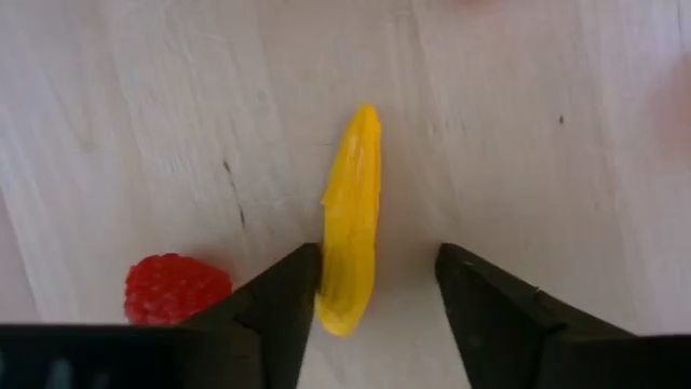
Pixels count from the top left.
Which way, and how far, should the hand shift sideways to be centered on the red strawberry?

That's 0.055 metres to the left.

